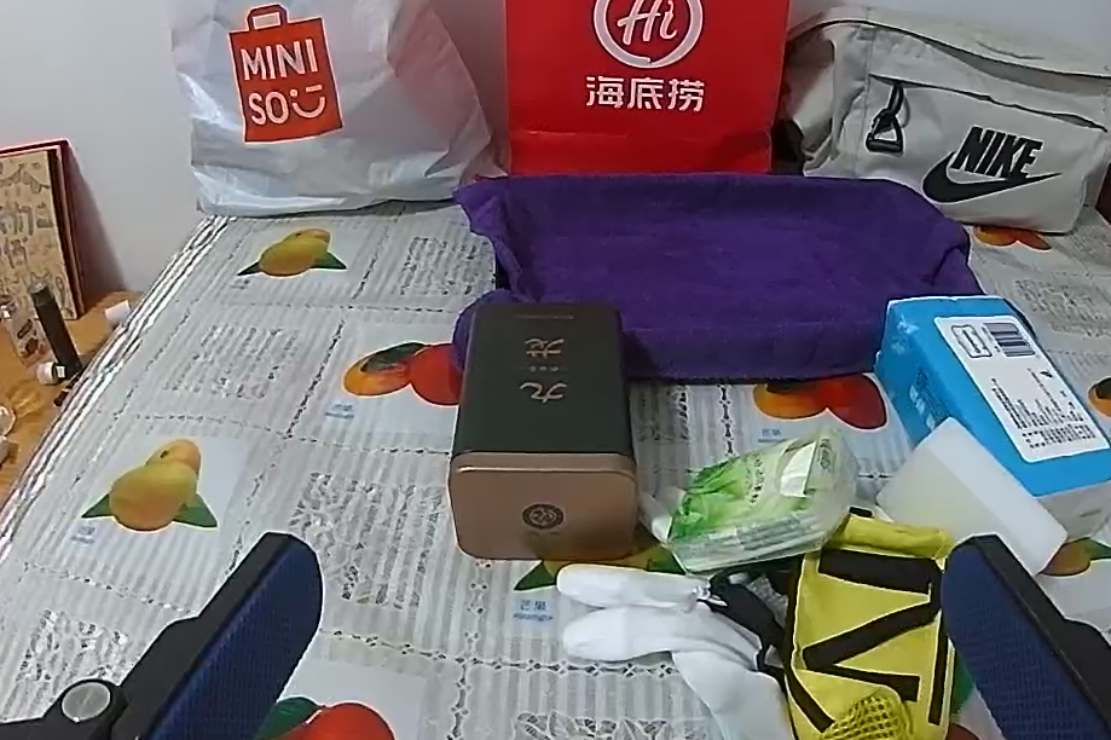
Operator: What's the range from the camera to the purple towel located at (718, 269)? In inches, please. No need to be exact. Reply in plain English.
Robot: The z-distance from the camera to the purple towel located at (718, 269) is 21 in.
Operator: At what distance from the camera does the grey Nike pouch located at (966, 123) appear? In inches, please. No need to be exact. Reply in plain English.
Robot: The range from the camera to the grey Nike pouch located at (966, 123) is 23 in.
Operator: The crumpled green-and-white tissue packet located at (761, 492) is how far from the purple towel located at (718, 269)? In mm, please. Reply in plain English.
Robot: The straight-line distance between the purple towel located at (718, 269) and the crumpled green-and-white tissue packet located at (761, 492) is 268 mm.
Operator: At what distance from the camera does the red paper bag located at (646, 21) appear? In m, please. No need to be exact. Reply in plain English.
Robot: From where the picture was taken, the red paper bag located at (646, 21) is about 0.55 m away.
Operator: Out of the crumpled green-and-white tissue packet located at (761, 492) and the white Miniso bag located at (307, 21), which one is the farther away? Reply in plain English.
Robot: Out of the crumpled green-and-white tissue packet located at (761, 492) and the white Miniso bag located at (307, 21), the one further from the camera is the white Miniso bag.
